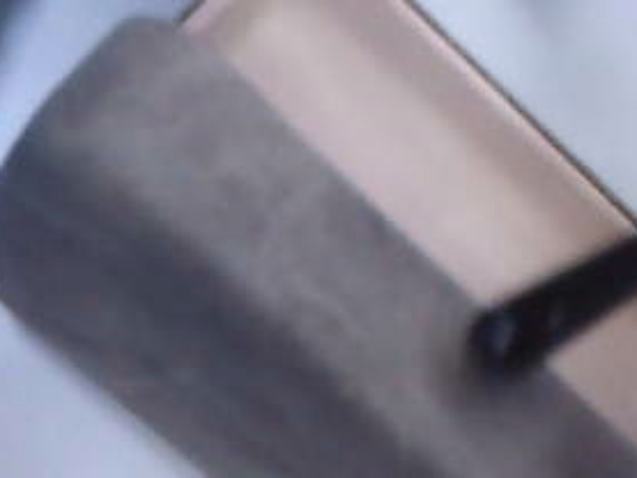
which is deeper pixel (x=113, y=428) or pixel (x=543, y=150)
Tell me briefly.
Pixel (x=543, y=150) is deeper.
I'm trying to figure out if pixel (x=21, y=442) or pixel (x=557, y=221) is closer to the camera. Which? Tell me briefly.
Pixel (x=21, y=442) is nearer.
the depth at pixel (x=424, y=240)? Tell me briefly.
The depth is 0.186 meters.
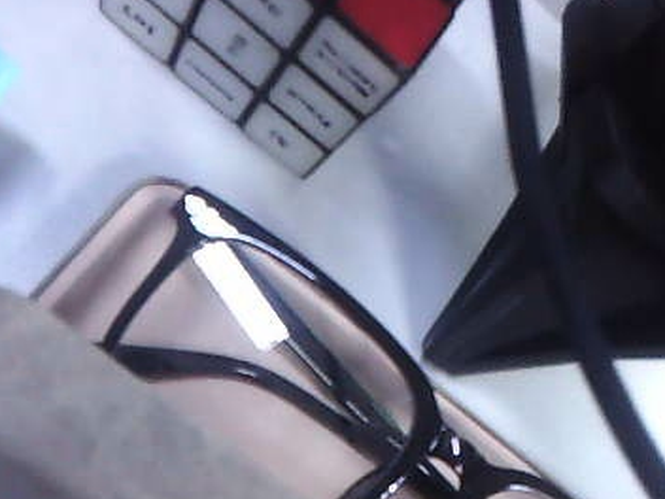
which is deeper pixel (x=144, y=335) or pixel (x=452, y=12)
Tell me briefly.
Pixel (x=144, y=335) is deeper.
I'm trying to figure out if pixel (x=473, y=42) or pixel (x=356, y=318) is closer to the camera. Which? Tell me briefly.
Pixel (x=356, y=318) is nearer.
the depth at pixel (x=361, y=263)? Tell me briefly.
The depth is 0.204 meters.
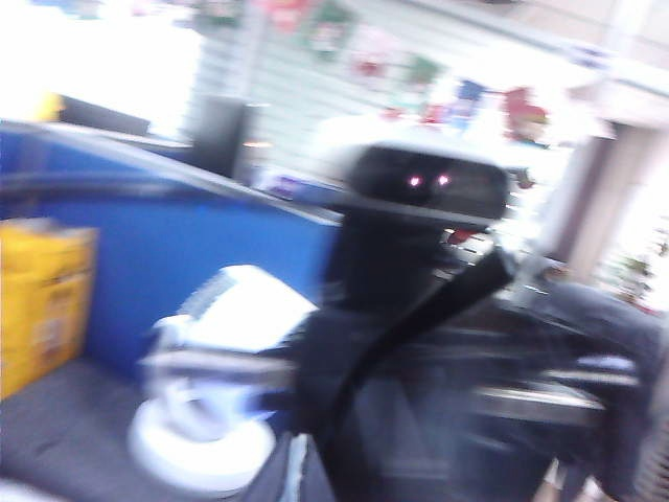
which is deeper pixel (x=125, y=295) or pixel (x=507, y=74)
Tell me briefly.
Pixel (x=507, y=74) is deeper.
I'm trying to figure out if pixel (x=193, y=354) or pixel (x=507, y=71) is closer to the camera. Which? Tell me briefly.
Pixel (x=193, y=354) is nearer.
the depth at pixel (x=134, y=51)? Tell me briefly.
The depth is 2.091 meters.
